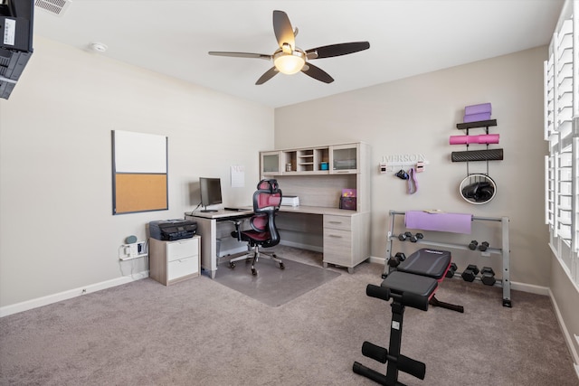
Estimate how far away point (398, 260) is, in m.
3.438
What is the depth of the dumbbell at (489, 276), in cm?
280.1
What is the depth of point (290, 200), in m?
4.656
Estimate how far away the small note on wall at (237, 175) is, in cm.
465.6
